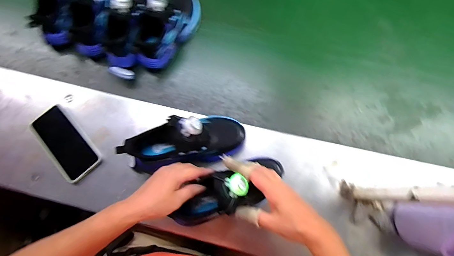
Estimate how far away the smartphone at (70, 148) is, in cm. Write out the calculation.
Edges: (42, 113), (88, 172)
Actual span across the line of sight ≈ 15.4 cm
Span in the image = √((88 − 42)² + (172 − 113)²) = 75 px
Focal length ≈ 250 px
Depth = focal length × actual span ÷ span in the image = 250 × 15.4 ÷ 75 = 51.3 cm
